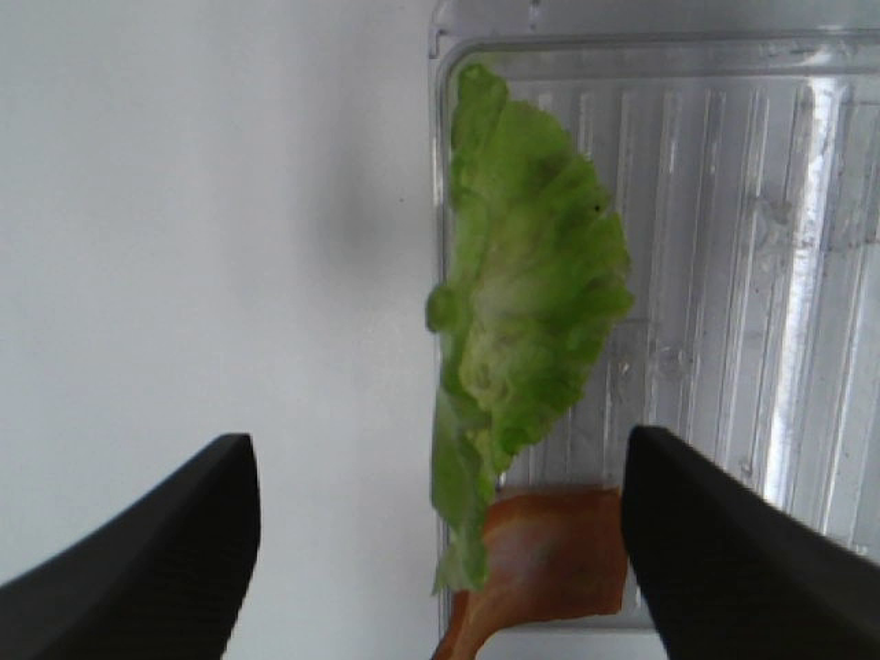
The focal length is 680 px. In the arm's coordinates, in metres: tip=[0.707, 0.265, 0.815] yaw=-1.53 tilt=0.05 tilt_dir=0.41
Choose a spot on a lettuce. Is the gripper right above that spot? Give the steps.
Lettuce: at (527, 305)
Going straight down, the gripper lands at: (438, 321)
Offset right in the image ≈ 0.024 m
Offset up in the image ≈ 0.008 m
Image right, in the arm's axes = (cos(yaw), sin(yaw)) = (cos(-1.53), sin(-1.53)) = (0.041, -0.999)
Image up, in the arm's axes = (-sin(yaw), cos(yaw)) = (0.999, 0.041)
Move = offset right * image right + offset up * image up = 0.024 * (0.041, -0.999) + 0.008 * (0.999, 0.041) = (0.009, -0.024) m
Target = tip + move = (0.707, 0.265) + (0.009, -0.024) = (0.716, 0.241) m
Distance to move = sqrt(0.009^2 + (-0.024)^2) = 0.026 m
Lined up (within 0.02 m)? 0.026 >= 0.02, so no
